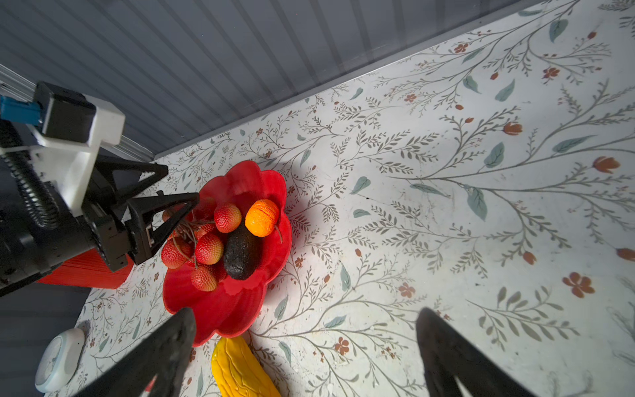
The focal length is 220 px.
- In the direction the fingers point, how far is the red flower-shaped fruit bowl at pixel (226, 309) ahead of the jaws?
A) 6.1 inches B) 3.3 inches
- A)
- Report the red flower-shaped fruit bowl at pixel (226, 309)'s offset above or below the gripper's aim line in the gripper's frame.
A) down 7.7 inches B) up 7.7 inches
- A)
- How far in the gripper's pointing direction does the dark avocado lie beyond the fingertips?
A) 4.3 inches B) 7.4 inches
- B)
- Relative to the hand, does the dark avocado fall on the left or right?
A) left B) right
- A)
